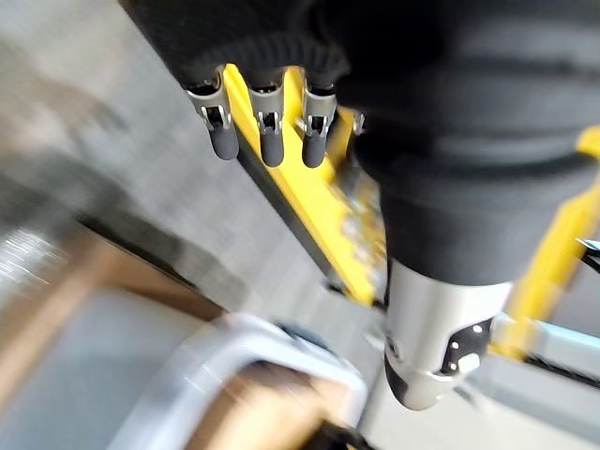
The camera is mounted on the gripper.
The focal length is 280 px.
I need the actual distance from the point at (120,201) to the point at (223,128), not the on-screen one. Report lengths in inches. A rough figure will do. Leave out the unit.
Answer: 20
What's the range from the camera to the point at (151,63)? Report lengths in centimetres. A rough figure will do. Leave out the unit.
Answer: 55
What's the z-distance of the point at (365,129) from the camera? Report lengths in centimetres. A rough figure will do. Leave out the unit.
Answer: 7
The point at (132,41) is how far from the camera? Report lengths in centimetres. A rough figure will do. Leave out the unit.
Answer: 52
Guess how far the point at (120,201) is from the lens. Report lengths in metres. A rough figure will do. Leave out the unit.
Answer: 0.55
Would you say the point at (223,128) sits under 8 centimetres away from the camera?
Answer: No
